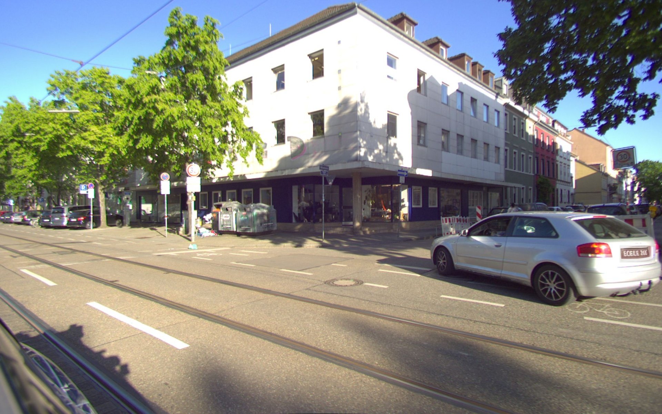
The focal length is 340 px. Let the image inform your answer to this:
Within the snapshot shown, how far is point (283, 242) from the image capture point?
15313 millimetres

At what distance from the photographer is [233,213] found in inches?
692

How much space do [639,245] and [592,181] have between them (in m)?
89.0

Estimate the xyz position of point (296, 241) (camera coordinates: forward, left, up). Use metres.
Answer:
(15.36, 1.34, -1.56)

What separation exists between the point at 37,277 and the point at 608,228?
10.9 metres

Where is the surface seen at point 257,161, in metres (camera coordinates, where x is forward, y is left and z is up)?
(18.42, 3.67, 2.30)

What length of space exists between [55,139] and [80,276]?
2172 cm

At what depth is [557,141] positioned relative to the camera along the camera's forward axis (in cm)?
4760

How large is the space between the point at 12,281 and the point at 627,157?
56.5 feet

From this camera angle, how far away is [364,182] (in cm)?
2042

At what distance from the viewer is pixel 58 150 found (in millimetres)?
23755

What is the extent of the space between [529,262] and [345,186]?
15393mm

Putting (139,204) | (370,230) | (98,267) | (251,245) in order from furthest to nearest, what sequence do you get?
1. (139,204)
2. (370,230)
3. (251,245)
4. (98,267)

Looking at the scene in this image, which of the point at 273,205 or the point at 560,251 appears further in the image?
the point at 273,205

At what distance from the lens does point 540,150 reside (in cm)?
4147

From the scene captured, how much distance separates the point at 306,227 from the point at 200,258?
931 centimetres

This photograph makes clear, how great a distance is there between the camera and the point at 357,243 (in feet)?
50.5

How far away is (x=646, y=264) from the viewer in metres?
4.43

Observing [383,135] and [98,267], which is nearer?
[98,267]

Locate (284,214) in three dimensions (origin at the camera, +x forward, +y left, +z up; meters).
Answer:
(20.91, 2.51, -0.49)

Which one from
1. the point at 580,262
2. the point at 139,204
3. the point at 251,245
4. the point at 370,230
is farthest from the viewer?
the point at 139,204

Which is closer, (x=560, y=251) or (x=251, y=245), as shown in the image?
(x=560, y=251)

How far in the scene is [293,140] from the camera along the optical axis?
20.3m
